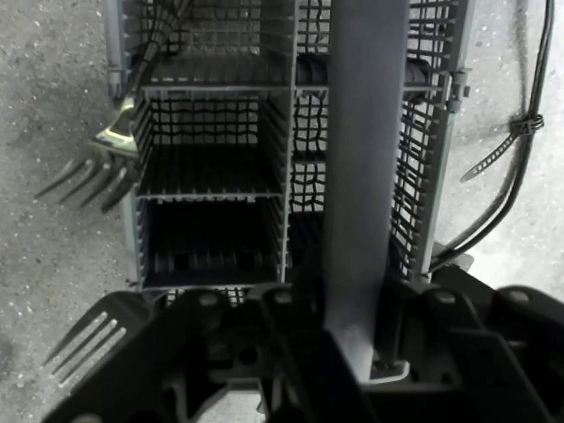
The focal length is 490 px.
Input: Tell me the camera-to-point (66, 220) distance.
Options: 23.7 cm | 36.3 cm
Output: 36.3 cm
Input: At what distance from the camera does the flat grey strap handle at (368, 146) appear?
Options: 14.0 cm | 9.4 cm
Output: 14.0 cm
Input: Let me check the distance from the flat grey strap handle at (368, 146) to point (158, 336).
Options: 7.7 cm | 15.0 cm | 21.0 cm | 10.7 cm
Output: 7.7 cm
